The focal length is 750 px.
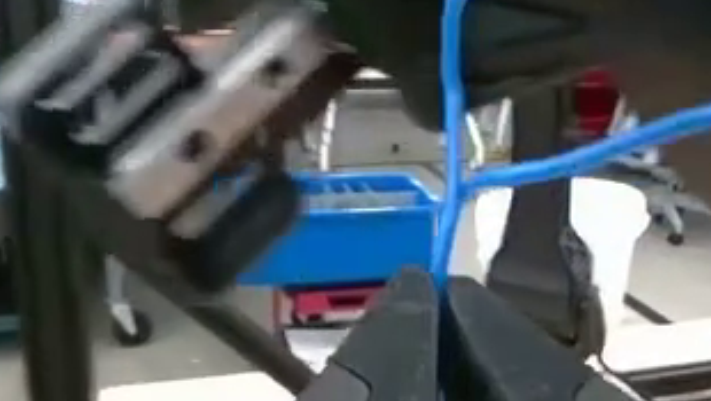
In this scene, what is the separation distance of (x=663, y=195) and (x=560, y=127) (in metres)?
3.30

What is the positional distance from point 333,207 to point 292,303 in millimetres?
324

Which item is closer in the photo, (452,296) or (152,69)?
(452,296)

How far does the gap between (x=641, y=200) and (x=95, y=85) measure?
1889 mm

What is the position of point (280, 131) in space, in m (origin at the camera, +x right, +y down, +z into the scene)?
(-0.014, -0.013, 0.139)

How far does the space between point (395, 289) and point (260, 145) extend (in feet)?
0.17

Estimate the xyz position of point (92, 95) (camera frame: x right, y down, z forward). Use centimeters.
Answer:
(-4.2, -1.7, 11.9)

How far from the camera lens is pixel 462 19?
0.13 m

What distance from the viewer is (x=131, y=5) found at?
11.9cm

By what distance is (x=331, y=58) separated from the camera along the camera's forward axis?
138 mm

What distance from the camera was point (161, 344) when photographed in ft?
7.73

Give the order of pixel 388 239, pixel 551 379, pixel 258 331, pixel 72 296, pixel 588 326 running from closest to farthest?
pixel 551 379, pixel 72 296, pixel 258 331, pixel 588 326, pixel 388 239

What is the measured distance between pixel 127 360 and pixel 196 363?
210mm

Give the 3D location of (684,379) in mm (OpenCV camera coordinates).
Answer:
(295, 160, 662)

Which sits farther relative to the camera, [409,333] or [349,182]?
[349,182]

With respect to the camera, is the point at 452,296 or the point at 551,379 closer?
the point at 551,379

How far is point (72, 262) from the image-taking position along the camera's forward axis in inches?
18.09

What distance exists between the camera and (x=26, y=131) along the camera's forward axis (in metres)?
0.11

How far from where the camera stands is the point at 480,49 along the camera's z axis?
0.13 m

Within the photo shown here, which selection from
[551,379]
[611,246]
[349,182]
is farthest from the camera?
[349,182]

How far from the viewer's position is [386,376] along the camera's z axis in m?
0.07

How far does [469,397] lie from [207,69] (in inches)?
2.94

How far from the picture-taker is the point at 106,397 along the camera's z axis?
25.86 inches
